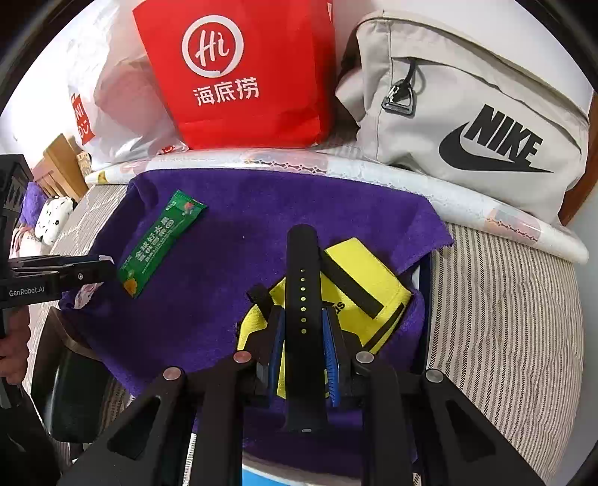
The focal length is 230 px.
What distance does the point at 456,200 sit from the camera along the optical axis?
0.174 m

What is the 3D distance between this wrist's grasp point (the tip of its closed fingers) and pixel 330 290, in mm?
25

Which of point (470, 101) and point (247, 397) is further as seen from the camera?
point (470, 101)

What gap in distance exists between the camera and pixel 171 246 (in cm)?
20.6

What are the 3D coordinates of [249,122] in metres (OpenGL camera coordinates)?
(-0.068, 0.165, -0.248)

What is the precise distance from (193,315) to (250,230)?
3.61 inches

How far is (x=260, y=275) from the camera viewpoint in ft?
0.600

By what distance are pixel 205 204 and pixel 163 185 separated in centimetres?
7.4

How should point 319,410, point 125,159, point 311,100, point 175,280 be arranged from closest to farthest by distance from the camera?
1. point 319,410
2. point 175,280
3. point 311,100
4. point 125,159

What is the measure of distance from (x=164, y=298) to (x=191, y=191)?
0.402 feet

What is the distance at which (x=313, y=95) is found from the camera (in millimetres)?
208

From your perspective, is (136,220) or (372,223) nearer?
(372,223)

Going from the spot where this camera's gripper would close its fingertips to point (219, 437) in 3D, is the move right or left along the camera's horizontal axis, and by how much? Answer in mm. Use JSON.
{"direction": "left", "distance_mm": 22}

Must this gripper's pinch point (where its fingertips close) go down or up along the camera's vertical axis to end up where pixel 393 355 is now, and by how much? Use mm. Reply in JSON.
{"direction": "down", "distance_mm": 26}

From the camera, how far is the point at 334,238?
7.34 inches

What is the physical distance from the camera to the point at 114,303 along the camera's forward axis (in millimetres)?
175

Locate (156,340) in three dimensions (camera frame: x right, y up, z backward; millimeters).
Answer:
(-126, -74, -158)

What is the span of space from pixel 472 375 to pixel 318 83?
312mm

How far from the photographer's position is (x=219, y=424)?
4.5 centimetres

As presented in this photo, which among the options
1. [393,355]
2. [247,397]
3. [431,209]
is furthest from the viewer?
[431,209]

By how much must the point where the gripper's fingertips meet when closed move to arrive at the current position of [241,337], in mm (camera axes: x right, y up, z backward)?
(-39, -14, 0)

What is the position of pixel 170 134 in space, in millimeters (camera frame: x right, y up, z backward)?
(-219, 198, -294)

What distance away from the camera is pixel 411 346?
121 mm

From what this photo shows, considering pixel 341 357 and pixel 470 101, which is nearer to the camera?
pixel 341 357

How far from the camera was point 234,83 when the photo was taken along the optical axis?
0.203 m

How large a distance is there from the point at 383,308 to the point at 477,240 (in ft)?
0.485

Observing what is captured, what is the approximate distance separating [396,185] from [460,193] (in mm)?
67
